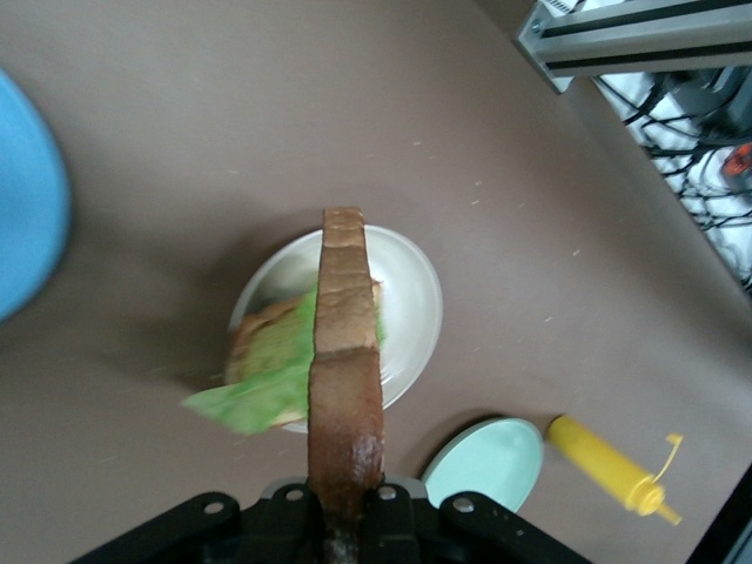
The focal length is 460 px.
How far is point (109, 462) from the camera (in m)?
0.37
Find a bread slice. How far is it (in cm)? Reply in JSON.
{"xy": [346, 416], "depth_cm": 11.8}
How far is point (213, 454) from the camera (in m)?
0.41
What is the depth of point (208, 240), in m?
0.35
